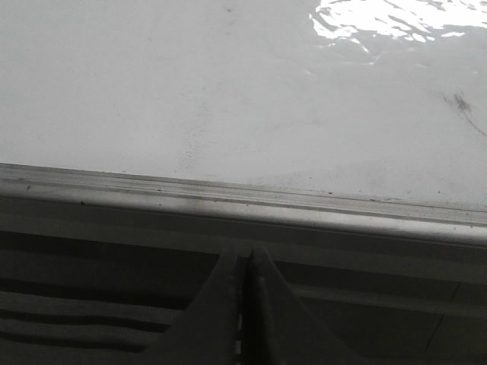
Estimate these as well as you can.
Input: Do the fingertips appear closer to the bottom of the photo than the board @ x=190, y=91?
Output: yes
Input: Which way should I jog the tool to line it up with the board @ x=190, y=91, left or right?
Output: left
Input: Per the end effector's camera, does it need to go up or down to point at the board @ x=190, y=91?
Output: up
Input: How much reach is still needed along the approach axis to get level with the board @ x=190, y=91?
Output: 12.2 centimeters
